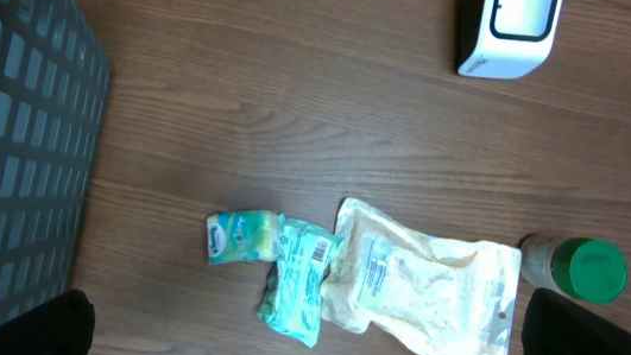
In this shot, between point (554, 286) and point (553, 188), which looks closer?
point (554, 286)

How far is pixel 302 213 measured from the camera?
452mm

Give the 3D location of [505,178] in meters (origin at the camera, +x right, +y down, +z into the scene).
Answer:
(0.237, 0.001, 0.494)

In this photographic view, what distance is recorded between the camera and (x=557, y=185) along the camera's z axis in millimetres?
504

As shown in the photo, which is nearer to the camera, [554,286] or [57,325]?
[57,325]

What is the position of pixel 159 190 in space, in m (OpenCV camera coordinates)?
(-0.177, 0.015, 0.429)

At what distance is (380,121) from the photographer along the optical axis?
473 mm

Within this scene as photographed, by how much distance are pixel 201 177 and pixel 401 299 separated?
10.35 inches

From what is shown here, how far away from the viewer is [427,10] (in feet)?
1.612

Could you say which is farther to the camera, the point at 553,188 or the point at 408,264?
the point at 553,188

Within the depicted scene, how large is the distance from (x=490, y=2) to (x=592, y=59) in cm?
20.6

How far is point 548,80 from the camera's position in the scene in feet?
1.677

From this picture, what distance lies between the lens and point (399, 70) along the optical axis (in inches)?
18.94

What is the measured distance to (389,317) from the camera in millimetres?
426

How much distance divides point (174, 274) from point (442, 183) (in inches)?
13.20

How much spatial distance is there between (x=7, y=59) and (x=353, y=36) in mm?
361

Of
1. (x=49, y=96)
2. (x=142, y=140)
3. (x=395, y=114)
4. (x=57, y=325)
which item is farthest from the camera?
(x=395, y=114)

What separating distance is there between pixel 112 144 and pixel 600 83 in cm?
61.9

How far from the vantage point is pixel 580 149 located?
1.680 ft

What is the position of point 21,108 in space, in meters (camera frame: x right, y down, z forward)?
(-0.189, -0.044, 0.237)

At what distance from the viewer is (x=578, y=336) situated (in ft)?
0.264

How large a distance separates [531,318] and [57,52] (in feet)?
1.082

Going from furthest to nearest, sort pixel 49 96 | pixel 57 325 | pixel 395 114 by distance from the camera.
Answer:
1. pixel 395 114
2. pixel 49 96
3. pixel 57 325
